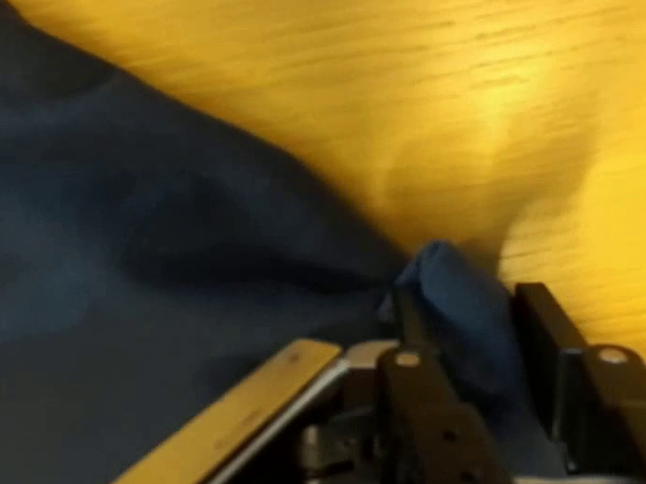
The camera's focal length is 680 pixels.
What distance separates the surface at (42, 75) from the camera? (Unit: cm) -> Close to 16.7 centimeters.
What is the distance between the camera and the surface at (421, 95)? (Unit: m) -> 0.171 meters from the camera.
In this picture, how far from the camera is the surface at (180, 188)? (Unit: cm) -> Close to 17.2 centimeters.
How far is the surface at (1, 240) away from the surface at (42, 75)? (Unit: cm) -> ~4.2 centimeters
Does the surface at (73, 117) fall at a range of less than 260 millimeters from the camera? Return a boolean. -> true
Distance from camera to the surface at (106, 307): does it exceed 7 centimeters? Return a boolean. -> true
